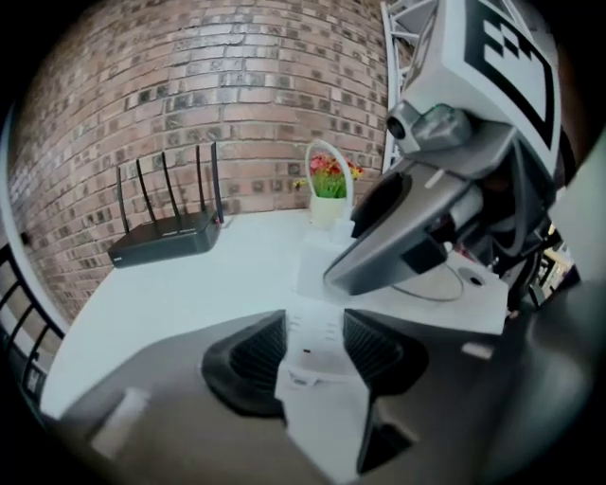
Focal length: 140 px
**Question:** Estimate the camera's range to pixel <267, 271>.
**Answer:** approximately 0.206 m

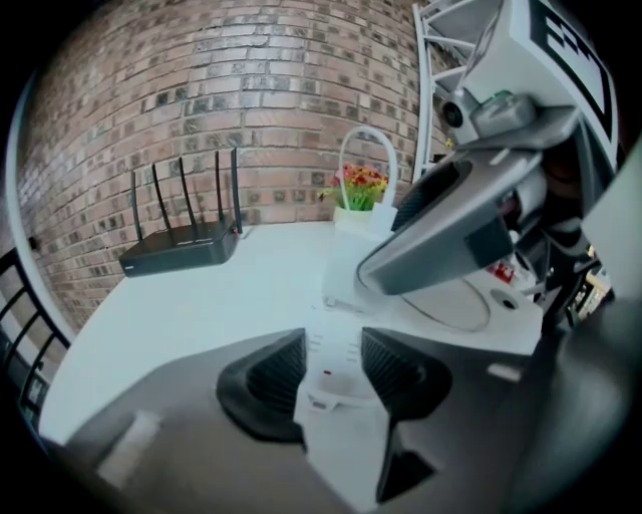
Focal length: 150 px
**Question:** Estimate the camera's range to pixel <423, 181>.
**Answer:** approximately 0.096 m

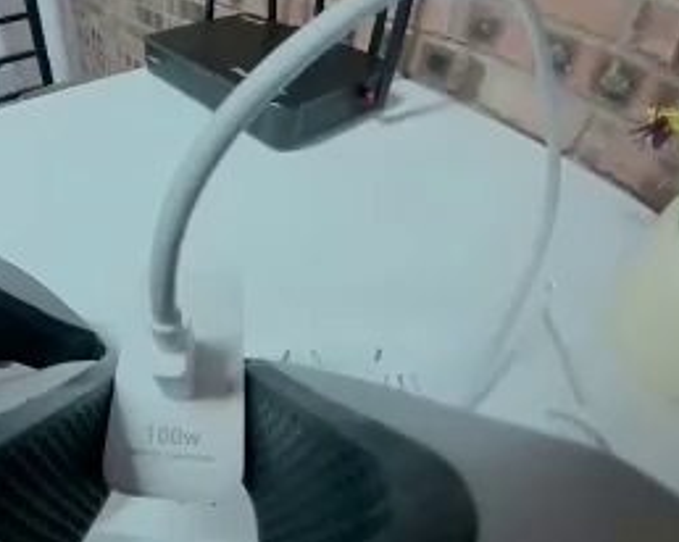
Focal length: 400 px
**Question:** Estimate the camera's range to the white charger seen at <175, 438>.
**Answer:** approximately 0.101 m

